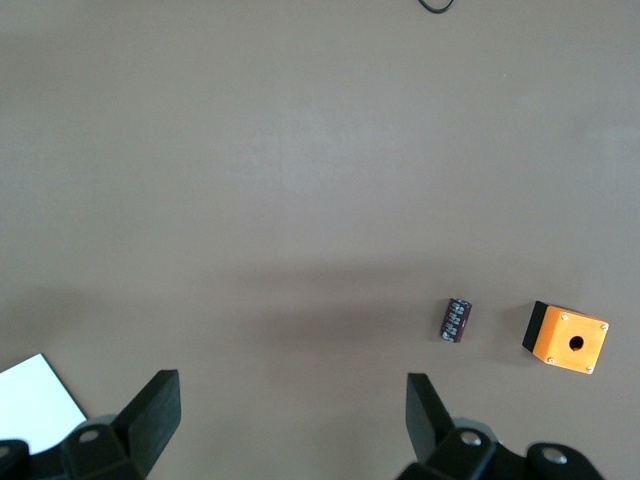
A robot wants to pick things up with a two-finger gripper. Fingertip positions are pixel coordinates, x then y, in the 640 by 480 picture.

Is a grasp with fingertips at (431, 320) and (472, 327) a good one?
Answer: Yes

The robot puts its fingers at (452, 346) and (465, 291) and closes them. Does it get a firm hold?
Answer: Yes

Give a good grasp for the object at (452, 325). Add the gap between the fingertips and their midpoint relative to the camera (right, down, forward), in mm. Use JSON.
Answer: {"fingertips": [[439, 312], [467, 326]], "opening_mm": 49, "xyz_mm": [201, 119, 592]}

